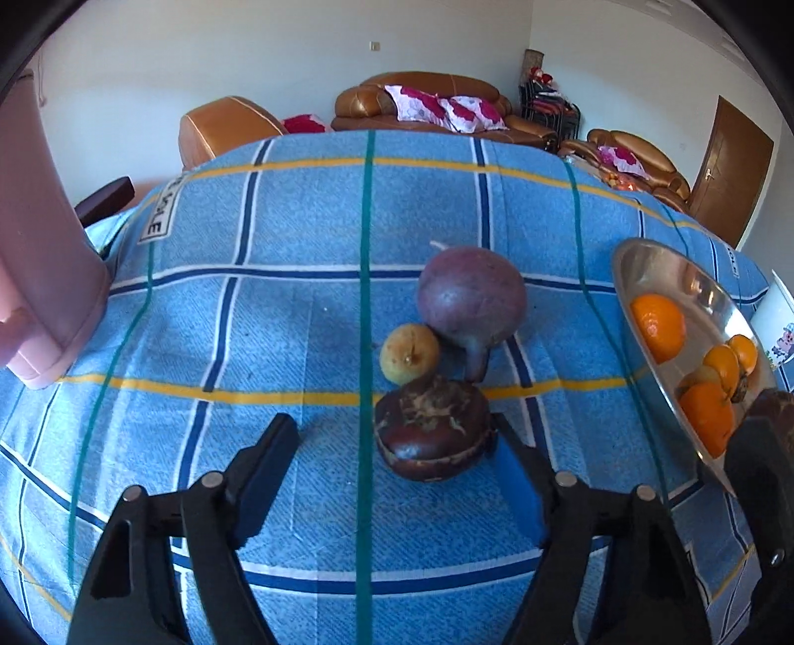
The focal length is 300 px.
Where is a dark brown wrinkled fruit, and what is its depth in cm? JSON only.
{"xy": [431, 424], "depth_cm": 9.5}
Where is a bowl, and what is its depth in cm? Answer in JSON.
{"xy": [643, 265], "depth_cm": 17.4}
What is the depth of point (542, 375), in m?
0.139
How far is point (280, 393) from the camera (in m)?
0.130
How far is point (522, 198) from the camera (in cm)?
18.1
